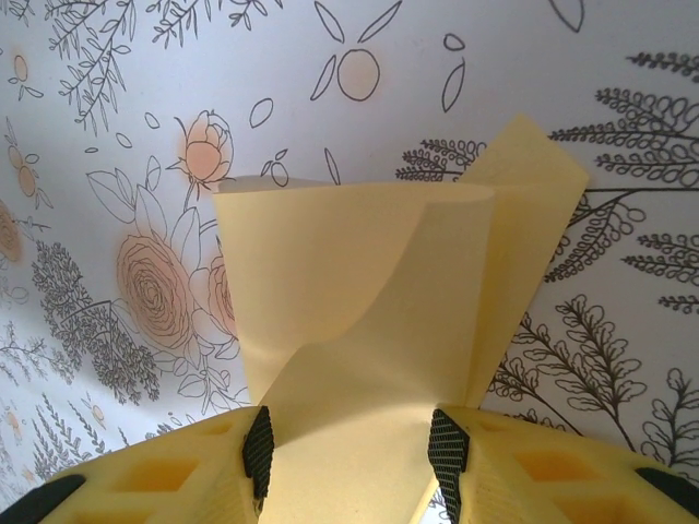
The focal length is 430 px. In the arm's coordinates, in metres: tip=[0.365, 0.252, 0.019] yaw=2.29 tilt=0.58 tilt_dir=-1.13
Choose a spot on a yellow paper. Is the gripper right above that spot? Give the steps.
Yellow paper: at (363, 310)
Spot straight below the gripper: (372, 408)
Offset right in the picture ≈ -0.002 m
Offset up in the picture ≈ 0.025 m
Picture right, in the arm's axes = (cos(yaw), sin(yaw)) = (cos(2.29), sin(2.29)) = (-0.659, 0.752)
Picture up, in the arm's axes = (-sin(yaw), cos(yaw)) = (-0.752, -0.659)
Move = offset right × picture right + offset up × picture up = -0.002 × (-0.659, 0.752) + 0.025 × (-0.752, -0.659) = (-0.017, -0.018) m
Target = tip + move = (0.365, 0.252) + (-0.017, -0.018) = (0.348, 0.234) m
Distance to move = √((-0.017)² + (-0.018)²) = 0.025 m
Lined up (within 0.02 m)? 0.025 ≥ 0.02, so no
